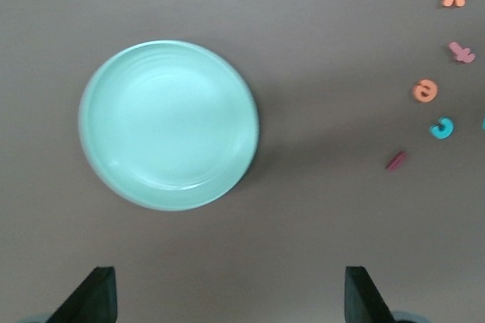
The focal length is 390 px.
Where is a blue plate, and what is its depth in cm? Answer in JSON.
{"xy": [169, 124], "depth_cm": 45.7}
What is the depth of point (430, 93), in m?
0.454
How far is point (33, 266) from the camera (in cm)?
50.7
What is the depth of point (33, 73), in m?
0.446
